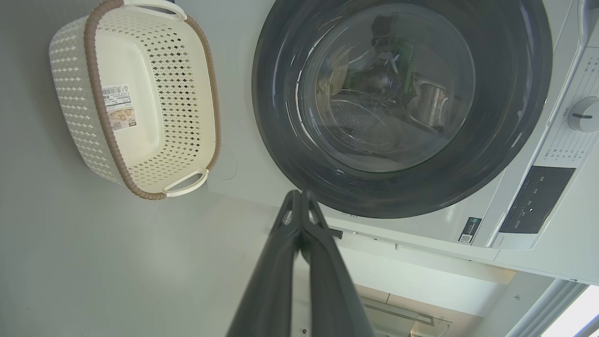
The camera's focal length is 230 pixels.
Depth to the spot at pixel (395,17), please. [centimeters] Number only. 37.9
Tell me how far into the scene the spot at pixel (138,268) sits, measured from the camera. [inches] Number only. 20.6
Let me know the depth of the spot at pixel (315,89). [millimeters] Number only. 486
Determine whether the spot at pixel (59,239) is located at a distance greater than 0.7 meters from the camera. no
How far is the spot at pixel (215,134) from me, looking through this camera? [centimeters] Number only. 49.2
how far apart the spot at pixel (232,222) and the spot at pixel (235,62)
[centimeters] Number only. 68.4
